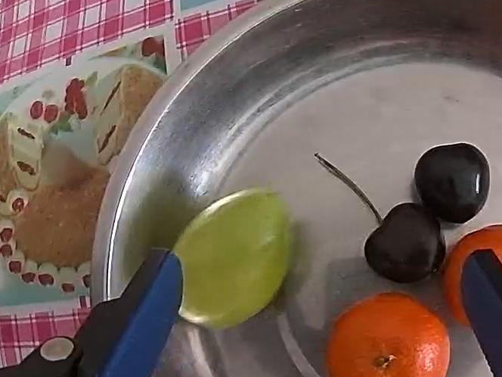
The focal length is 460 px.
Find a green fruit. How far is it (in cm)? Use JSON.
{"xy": [234, 251], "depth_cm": 14.6}
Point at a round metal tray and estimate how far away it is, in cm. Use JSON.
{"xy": [368, 67], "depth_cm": 18.8}
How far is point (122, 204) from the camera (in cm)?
15.3
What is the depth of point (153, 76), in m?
0.203
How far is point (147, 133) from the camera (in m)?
0.159
